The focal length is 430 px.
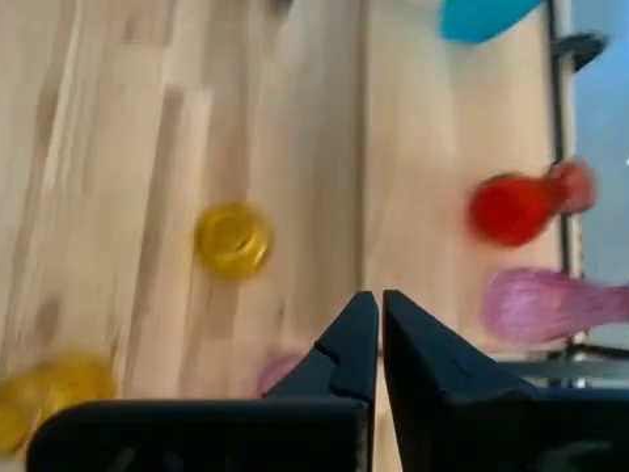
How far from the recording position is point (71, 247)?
0.378m

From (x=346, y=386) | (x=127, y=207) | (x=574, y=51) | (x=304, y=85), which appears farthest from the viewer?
(x=574, y=51)

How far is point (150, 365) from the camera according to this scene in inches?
14.64

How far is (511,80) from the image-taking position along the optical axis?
1.396ft

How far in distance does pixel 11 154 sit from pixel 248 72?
0.223 meters

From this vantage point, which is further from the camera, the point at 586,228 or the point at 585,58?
the point at 586,228

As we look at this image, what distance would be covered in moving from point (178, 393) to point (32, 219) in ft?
0.640

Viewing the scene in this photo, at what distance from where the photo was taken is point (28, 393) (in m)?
0.275

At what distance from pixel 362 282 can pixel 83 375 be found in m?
0.230

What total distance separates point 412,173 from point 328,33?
0.603 ft

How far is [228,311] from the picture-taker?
0.389 metres

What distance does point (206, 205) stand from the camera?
0.401m

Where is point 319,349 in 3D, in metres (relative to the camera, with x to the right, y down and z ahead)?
(0.001, 0.019, 0.073)

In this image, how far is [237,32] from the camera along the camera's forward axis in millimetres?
434

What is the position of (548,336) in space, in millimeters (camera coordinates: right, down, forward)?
(185, 79, 325)

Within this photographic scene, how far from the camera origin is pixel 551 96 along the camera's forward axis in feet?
1.413

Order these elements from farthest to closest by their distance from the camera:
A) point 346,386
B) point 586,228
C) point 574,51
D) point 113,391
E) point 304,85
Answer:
1. point 586,228
2. point 574,51
3. point 304,85
4. point 113,391
5. point 346,386

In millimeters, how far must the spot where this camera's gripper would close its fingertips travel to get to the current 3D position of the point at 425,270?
281

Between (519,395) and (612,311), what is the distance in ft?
0.917

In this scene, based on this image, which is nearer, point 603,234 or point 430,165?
point 430,165

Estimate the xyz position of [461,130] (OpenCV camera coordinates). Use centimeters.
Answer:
(14.4, -10.3, 40.6)

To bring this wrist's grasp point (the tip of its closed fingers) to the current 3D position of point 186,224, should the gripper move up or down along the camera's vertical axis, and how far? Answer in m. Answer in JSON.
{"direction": "up", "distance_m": 0.029}

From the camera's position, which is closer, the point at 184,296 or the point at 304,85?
the point at 184,296

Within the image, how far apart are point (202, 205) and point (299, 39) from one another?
201mm

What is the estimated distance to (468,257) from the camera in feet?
1.262

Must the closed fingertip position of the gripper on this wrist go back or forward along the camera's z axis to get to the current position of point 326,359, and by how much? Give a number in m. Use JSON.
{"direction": "back", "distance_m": 0.040}

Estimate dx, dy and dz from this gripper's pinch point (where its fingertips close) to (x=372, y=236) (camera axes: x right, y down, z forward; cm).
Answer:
(3.5, -1.8, 26.7)
